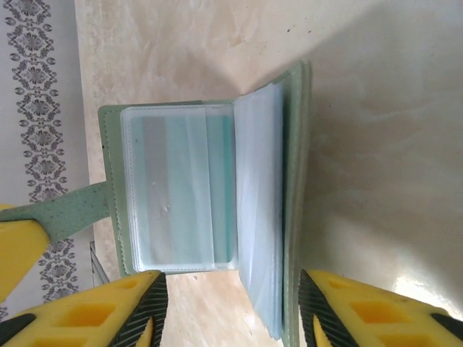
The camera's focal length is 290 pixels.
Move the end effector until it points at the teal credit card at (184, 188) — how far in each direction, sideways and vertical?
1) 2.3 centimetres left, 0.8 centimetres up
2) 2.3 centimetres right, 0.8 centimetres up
1)

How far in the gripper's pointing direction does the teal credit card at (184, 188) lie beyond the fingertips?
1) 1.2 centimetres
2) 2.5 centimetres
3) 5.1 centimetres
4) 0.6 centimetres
3)

